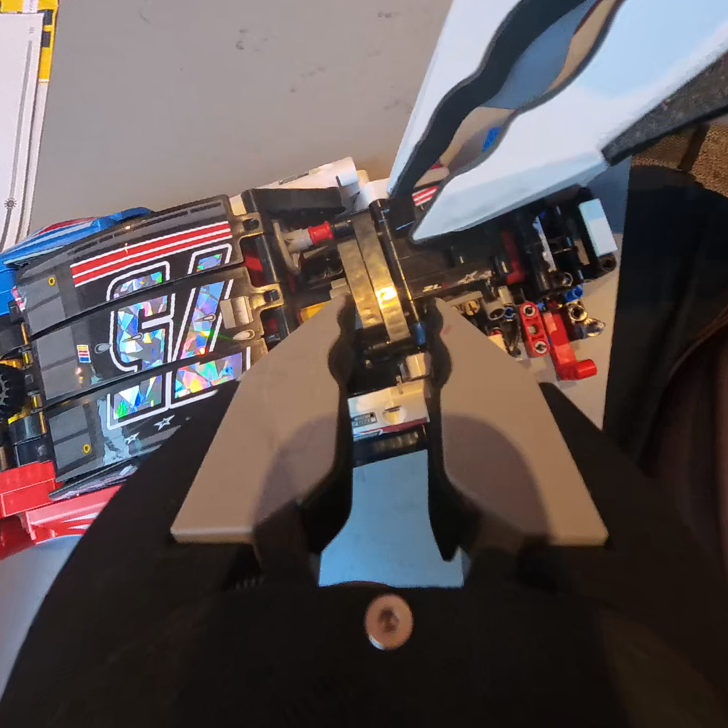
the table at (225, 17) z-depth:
21 centimeters
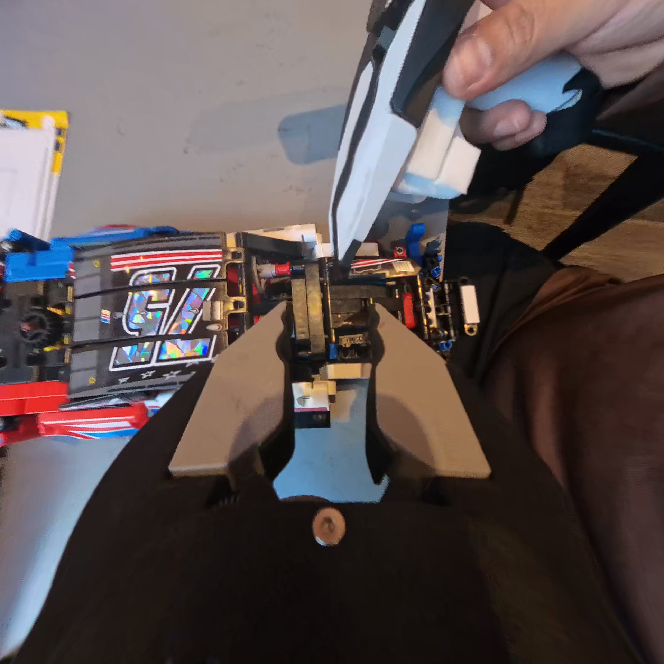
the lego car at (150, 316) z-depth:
13 centimeters
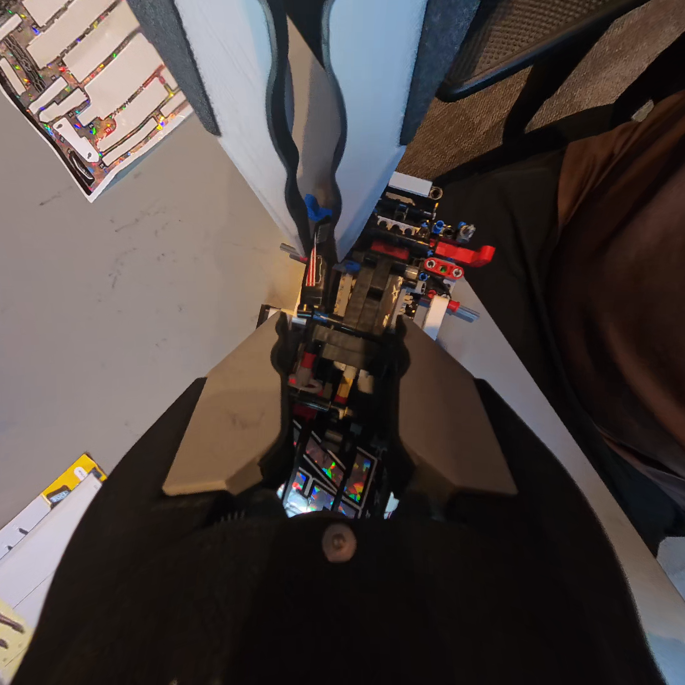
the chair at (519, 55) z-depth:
18 centimeters
